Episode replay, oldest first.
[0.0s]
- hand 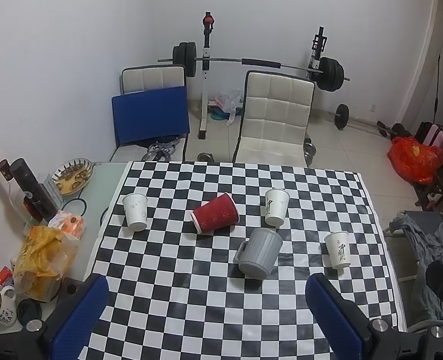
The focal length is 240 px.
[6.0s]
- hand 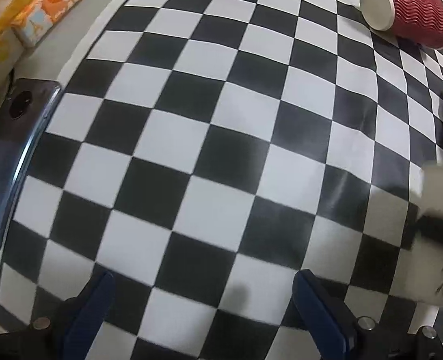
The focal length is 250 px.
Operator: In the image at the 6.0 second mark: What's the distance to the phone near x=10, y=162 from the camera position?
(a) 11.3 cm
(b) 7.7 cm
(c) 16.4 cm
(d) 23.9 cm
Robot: c
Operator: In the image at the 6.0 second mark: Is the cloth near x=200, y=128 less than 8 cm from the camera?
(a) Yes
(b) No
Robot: b
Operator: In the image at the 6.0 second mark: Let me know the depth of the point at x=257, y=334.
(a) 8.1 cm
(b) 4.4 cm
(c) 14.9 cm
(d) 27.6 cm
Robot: c
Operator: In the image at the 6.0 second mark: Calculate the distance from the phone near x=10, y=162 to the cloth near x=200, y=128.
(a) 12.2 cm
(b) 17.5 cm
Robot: b
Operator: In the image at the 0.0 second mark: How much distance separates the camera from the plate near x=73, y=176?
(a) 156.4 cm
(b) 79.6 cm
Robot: b
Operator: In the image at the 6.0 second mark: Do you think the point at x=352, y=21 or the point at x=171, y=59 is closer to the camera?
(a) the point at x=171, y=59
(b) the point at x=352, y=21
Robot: a
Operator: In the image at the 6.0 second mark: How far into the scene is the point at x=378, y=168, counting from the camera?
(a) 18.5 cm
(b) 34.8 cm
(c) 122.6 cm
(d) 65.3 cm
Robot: a
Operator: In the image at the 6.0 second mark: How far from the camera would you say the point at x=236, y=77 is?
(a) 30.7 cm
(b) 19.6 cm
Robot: b
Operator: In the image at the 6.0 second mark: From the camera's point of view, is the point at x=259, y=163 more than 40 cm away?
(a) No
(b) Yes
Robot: a
